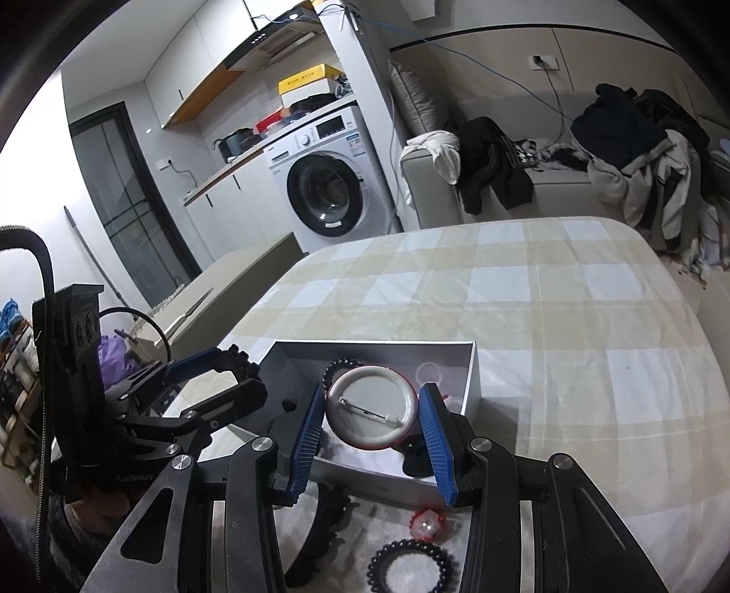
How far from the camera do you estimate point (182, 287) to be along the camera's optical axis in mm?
1098

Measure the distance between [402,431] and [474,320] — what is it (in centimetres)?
19.3

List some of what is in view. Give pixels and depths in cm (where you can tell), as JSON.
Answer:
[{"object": "red trinket", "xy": [424, 525], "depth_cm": 13.4}, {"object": "round white pin badge", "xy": [372, 413], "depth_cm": 12.2}, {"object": "black bead ring", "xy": [411, 570]}, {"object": "box", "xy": [473, 379], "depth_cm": 16.4}]

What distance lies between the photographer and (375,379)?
135 millimetres

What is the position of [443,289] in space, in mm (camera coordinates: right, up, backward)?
(87, 33, -342)

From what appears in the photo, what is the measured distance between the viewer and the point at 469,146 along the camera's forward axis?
0.957 meters

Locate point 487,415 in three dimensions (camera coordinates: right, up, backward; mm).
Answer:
(87, -76, -193)

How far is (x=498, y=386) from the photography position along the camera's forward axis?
0.210 m

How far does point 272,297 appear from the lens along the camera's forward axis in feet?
1.673

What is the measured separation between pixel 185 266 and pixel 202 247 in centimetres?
24.2

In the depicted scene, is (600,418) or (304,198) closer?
(600,418)

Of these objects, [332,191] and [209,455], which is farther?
[332,191]

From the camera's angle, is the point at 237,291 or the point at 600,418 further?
the point at 237,291

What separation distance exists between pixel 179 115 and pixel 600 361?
112.53 inches

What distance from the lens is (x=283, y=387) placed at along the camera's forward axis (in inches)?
10.10

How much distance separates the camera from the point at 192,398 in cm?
34.1

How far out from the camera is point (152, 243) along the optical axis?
1.705 meters

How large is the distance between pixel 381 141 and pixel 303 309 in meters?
1.076
